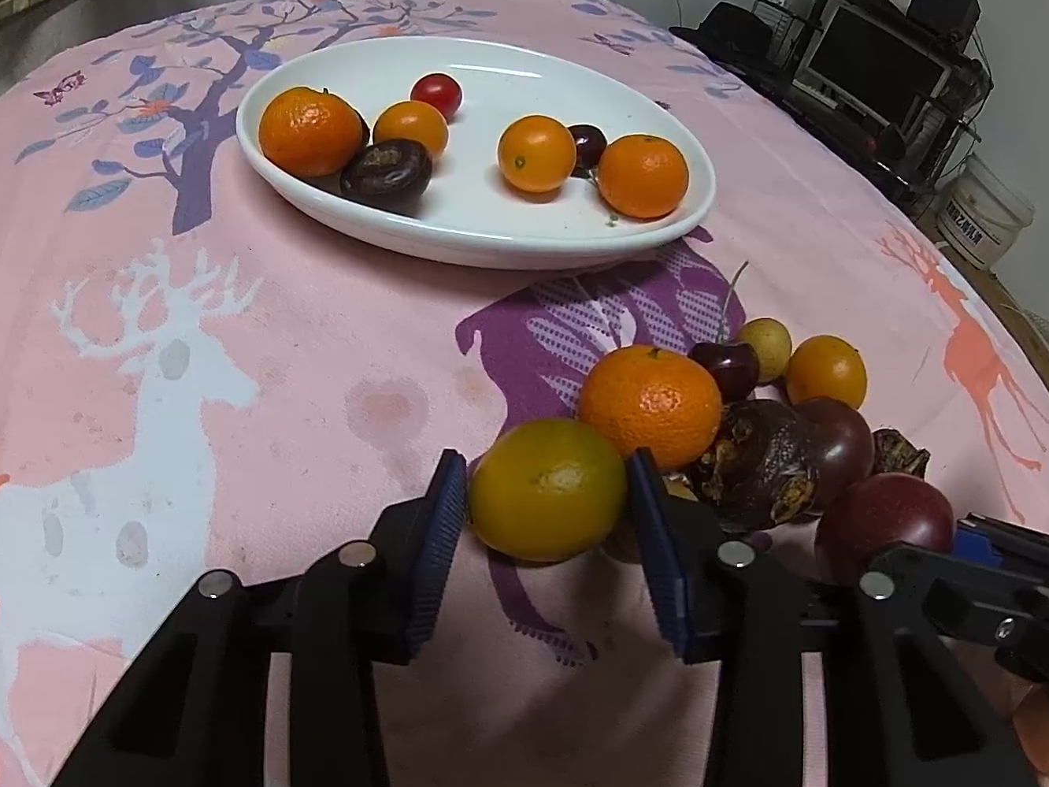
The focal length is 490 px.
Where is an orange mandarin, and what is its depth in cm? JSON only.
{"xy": [650, 406], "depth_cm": 13.0}
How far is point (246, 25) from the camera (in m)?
0.36
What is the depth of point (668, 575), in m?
0.08
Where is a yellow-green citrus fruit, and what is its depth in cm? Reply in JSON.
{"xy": [548, 490], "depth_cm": 10.9}
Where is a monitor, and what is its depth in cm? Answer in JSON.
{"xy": [879, 62], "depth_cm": 100.2}
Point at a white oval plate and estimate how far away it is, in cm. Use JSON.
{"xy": [631, 98], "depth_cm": 30.2}
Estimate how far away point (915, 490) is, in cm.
9.1
